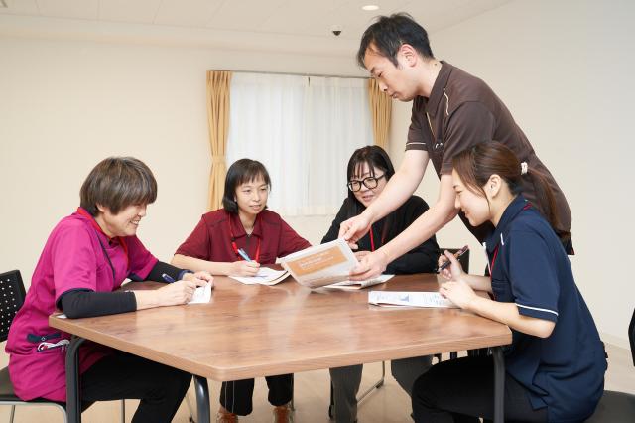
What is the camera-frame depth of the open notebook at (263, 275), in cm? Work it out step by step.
Edge pixels: (229, 276), (284, 279)
Physical size across the line of sight ≈ 22.6 cm
Size in pixels = √((284 − 229)² + (279 − 276)²) = 55 px
Focal length ≈ 600 px
Depth = focal length × physical size / size in pixels = 600 × 22.6 / 55 = 246.5 cm
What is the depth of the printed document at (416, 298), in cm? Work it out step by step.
Edge pixels: (368, 300), (450, 301)
Physical size across the line of sight ≈ 26.0 cm
Size in pixels = √((450 − 368)² + (301 − 300)²) = 82 px
Depth = focal length × physical size / size in pixels = 600 × 26.0 / 82 = 190.2 cm
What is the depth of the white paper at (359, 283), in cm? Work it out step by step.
Edge pixels: (325, 288), (393, 276)
Physical size across the line of sight ≈ 25.8 cm
Size in pixels = √((393 − 325)² + (288 − 276)²) = 69 px
Depth = focal length × physical size / size in pixels = 600 × 25.8 / 69 = 224.3 cm
